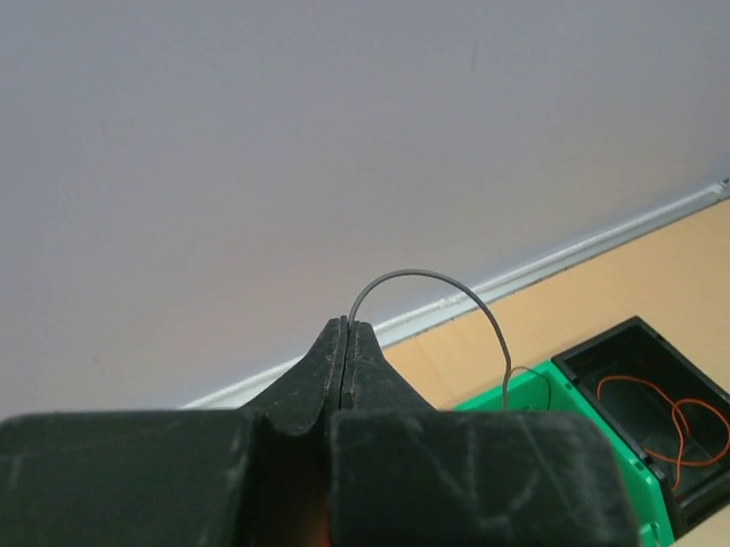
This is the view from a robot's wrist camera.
Input: Would you say the point at (629, 201) sits under 0.4 meters away from the camera? Write 1 for yes and 0 for no.
Output: 0
Input: Give an estimate of the distance between the point at (216, 243) and the point at (99, 187). A rough figure will do.
Output: About 0.11 meters
Input: Of the point at (692, 279) and the point at (39, 74), is the latter farther from the camera? Write 1 for yes and 0 for no.
Output: 0
Input: Which of the point at (99, 187) or the point at (194, 442) is the shorter distance from the camera?
Output: The point at (194, 442)
